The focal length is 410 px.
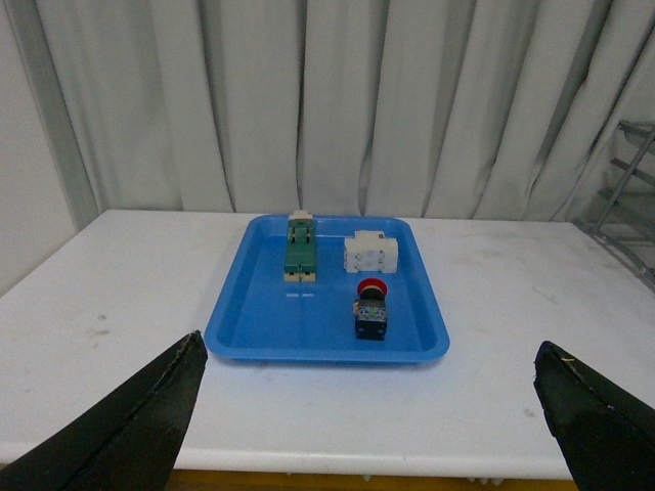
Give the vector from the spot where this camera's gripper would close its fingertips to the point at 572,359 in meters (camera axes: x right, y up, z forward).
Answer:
(0.045, -0.002, -0.013)

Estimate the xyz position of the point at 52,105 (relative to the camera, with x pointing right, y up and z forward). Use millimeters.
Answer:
(-424, 226, 625)

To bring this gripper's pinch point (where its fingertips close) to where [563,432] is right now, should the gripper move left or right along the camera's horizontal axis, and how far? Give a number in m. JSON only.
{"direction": "right", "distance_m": 0.043}

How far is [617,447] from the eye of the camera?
74 millimetres

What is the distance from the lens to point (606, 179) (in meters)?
0.698

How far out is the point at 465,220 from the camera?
75.3cm

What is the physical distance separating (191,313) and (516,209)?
57.9cm

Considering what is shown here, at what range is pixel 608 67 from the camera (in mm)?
591

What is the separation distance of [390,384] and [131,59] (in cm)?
58.3

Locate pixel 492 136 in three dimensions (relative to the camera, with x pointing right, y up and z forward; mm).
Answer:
(274, 191, 672)

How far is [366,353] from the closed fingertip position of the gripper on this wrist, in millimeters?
331

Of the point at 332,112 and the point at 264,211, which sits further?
the point at 264,211

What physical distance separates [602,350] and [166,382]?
1.765ft

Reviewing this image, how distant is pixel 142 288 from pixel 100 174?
28.4 cm

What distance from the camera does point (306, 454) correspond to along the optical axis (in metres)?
0.355

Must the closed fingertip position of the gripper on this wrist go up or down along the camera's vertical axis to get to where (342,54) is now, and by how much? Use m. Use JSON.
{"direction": "up", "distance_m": 0.305}

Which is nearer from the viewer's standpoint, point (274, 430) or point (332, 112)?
point (274, 430)

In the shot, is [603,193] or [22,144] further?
[603,193]

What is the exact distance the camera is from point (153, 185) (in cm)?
72.6

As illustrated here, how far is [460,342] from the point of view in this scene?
0.479 meters

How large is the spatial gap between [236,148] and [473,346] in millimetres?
470

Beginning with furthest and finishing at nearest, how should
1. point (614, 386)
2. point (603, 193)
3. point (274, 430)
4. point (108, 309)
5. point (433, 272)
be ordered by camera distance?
point (603, 193), point (433, 272), point (108, 309), point (274, 430), point (614, 386)

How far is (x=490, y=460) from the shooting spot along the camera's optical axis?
355mm

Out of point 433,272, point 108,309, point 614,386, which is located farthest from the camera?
point 433,272

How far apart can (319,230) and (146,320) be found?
0.304 meters

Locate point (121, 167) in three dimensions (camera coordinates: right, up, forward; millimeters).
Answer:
(-357, 147, 705)

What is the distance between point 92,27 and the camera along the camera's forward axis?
1.901ft
